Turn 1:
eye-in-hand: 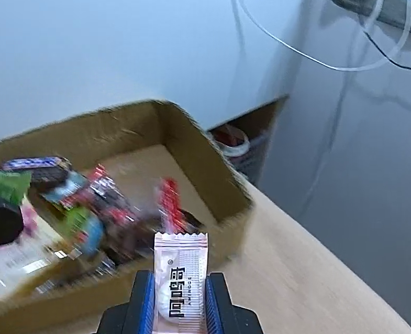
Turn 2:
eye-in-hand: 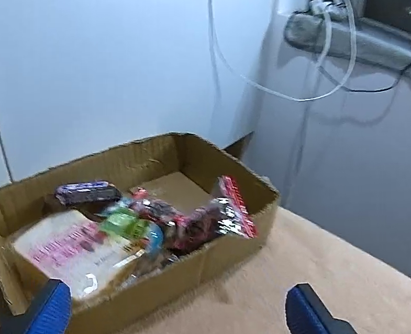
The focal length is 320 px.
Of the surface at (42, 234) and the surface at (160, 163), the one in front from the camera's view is the surface at (42, 234).
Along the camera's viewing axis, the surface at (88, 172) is 0.341m out.
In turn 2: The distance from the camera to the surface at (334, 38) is 0.618m.
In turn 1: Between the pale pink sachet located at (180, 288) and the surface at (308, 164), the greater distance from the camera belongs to the surface at (308, 164).
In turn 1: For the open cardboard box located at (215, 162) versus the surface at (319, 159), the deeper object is the surface at (319, 159).
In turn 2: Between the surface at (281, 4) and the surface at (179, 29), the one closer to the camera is the surface at (179, 29).
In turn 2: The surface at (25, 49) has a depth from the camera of 0.299m.
